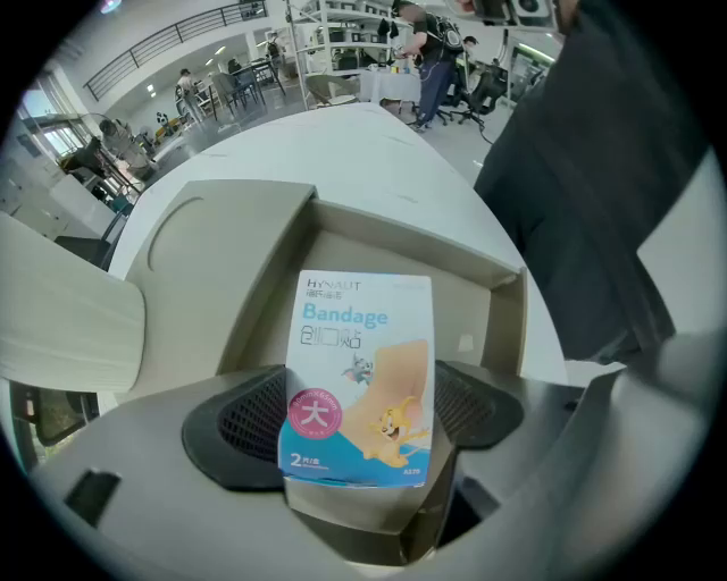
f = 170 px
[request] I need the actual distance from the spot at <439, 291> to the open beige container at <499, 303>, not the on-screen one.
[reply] 5.1 cm
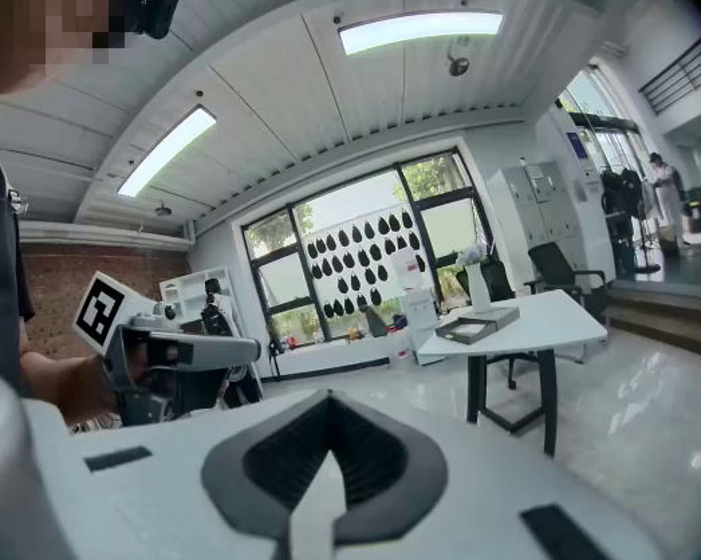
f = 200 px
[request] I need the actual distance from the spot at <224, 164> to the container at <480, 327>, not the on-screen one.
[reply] 284.8 cm
